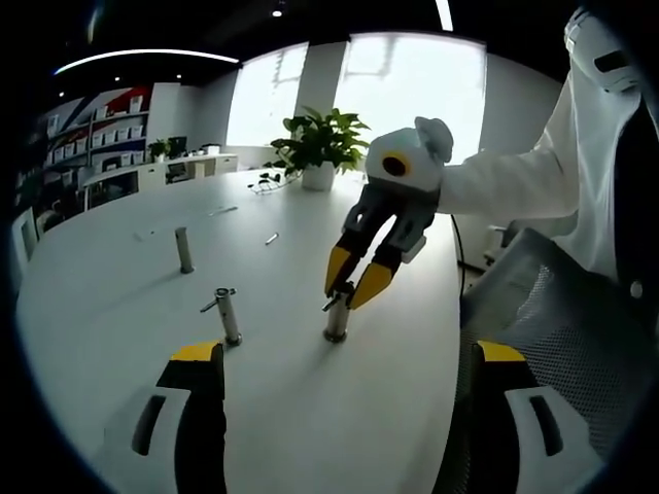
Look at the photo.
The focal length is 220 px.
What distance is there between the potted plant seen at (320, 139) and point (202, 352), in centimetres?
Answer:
85.4
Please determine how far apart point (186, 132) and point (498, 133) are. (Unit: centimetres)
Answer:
584.4
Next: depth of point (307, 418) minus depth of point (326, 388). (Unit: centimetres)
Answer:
-3.0
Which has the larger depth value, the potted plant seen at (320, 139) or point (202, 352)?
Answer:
potted plant seen at (320, 139)
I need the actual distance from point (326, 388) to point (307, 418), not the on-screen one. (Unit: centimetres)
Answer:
3.5
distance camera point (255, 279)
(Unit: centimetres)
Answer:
28.8
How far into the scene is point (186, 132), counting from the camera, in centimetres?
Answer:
354.8
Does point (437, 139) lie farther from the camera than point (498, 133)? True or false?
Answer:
false
